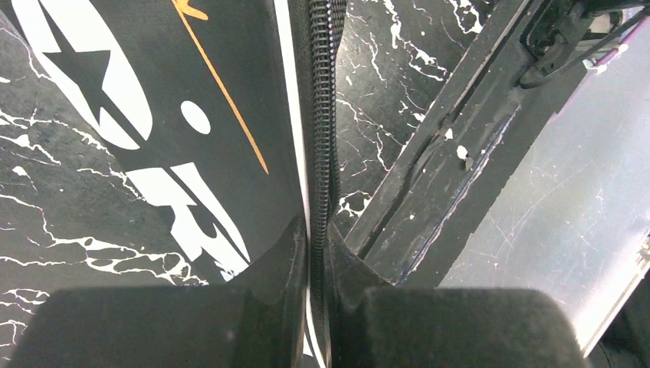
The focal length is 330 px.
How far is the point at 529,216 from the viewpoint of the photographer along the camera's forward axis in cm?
44.1

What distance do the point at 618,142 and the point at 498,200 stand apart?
23.0 cm

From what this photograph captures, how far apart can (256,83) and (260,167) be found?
0.068 m

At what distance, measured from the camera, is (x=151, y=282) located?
27.6 cm

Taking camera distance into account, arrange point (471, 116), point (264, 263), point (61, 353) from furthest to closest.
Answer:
point (471, 116) > point (264, 263) > point (61, 353)

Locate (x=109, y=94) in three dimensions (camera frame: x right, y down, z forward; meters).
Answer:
(-0.144, -0.064, 0.226)

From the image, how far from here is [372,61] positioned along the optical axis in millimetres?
296

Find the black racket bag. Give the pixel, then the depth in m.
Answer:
(153, 46), 0.228 m

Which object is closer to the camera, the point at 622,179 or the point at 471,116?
the point at 471,116

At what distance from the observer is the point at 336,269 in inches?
3.49

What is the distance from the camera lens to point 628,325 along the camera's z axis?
72.9 centimetres

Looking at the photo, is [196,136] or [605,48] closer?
[196,136]

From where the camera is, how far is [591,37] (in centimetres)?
37.9

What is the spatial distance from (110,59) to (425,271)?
14.48 inches

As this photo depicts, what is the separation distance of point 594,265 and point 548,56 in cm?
38.3

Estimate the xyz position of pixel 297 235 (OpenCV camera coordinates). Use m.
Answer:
(-0.007, 0.017, 0.118)

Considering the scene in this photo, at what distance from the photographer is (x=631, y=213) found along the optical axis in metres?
0.540

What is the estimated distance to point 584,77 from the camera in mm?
405
